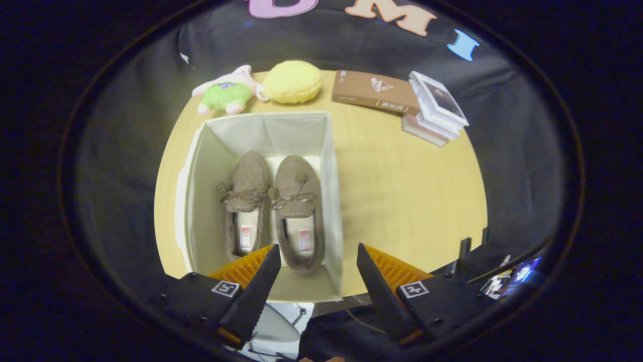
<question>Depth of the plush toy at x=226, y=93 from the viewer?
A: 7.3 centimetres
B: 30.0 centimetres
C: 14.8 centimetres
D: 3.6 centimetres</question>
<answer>B: 30.0 centimetres</answer>
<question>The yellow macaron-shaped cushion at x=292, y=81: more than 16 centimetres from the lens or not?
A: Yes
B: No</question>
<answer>A: Yes</answer>
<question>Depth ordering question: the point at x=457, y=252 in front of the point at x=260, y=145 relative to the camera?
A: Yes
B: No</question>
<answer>B: No</answer>
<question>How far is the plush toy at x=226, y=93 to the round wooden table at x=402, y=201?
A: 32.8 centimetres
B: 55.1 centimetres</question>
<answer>B: 55.1 centimetres</answer>
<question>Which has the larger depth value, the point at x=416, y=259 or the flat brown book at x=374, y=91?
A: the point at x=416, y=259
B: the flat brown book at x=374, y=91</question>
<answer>B: the flat brown book at x=374, y=91</answer>
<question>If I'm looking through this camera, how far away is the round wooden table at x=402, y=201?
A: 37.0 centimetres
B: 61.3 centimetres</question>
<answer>A: 37.0 centimetres</answer>
